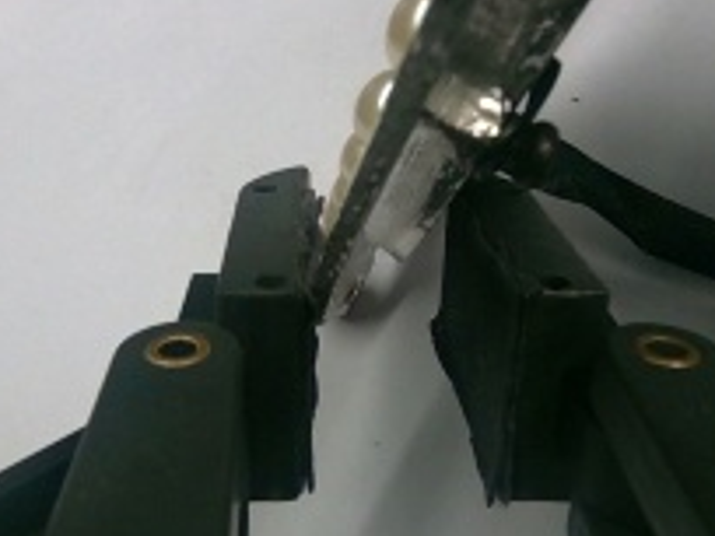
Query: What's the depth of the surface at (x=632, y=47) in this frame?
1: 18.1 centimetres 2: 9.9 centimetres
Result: 1: 18.1 centimetres
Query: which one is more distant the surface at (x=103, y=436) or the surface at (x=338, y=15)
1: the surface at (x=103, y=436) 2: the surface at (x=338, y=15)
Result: 2: the surface at (x=338, y=15)
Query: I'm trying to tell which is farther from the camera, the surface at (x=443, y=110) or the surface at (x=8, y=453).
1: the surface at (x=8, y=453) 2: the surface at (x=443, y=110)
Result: 1: the surface at (x=8, y=453)
